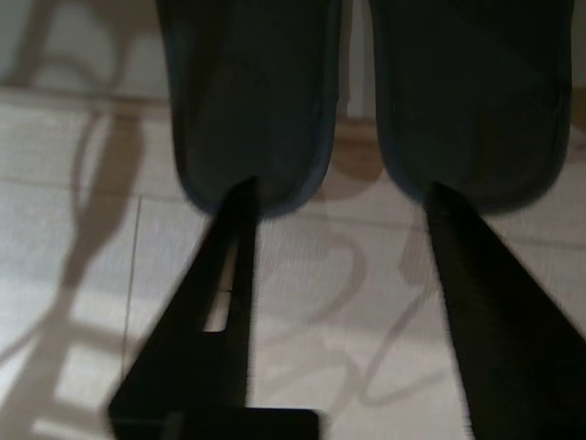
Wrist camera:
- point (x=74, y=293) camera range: 32.1 cm
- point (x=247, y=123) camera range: 20.0 cm
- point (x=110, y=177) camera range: 31.2 cm
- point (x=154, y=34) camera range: 22.3 cm
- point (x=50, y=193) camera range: 31.9 cm
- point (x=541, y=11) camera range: 18.2 cm
